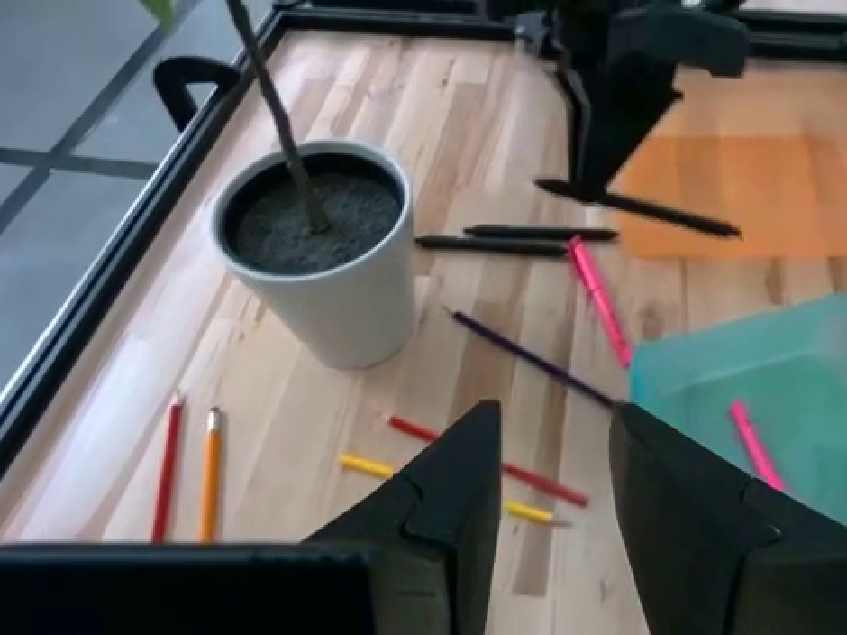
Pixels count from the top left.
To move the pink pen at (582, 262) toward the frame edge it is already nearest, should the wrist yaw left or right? left
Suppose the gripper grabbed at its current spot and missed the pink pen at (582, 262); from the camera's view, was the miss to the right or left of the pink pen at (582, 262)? left
